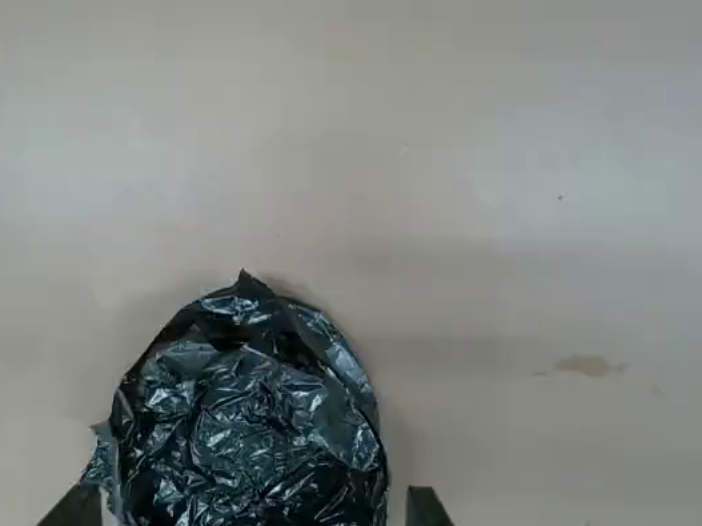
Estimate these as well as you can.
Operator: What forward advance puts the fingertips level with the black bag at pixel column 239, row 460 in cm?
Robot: 41.3 cm.
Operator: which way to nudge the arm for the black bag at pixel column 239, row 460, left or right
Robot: Left.
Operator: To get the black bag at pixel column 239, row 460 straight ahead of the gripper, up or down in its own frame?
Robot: Down.
